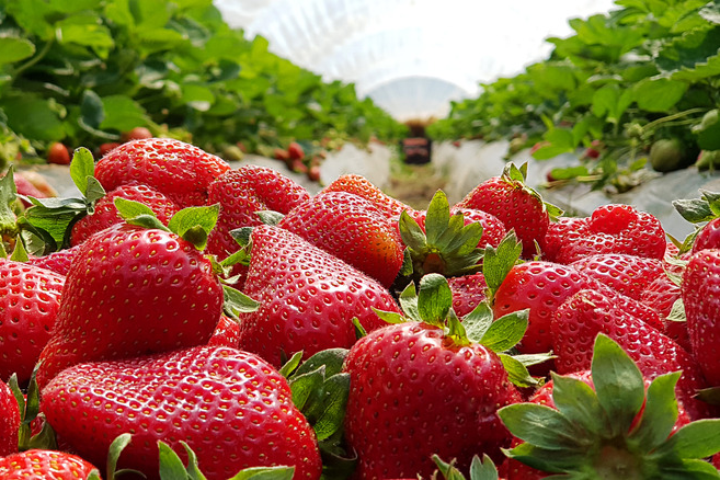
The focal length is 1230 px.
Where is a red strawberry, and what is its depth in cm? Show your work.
Pixel: (132, 298)
Endpoints: (42, 353), (210, 265)
Apparent span = sqrt((210 - 42)^2 + (353 - 265)^2) = 190 px
True span ≈ 4.5 cm
Distance = focal length * true span / apparent span = 1230 * 4.5 / 190 = 29.1 cm
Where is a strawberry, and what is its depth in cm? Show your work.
Pixel: (426, 390)
Endpoints: (372, 478), (488, 316)
Apparent span = sqrt((488 - 372)^2 + (478 - 316)^2) = 199 px
True span ≈ 4.4 cm
Distance = focal length * true span / apparent span = 1230 * 4.4 / 199 = 27.2 cm
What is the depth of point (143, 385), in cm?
27.8
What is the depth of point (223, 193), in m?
0.360
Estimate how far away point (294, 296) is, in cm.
30.5
